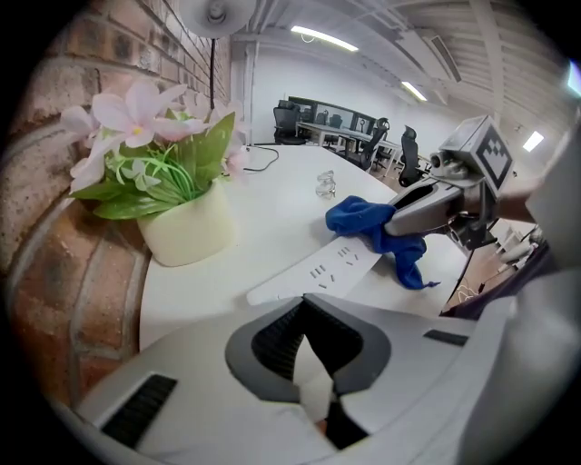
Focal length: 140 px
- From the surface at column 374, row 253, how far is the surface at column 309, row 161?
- ~0.429 metres
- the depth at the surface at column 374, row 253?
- ~0.156 metres
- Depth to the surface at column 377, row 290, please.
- ~0.153 metres
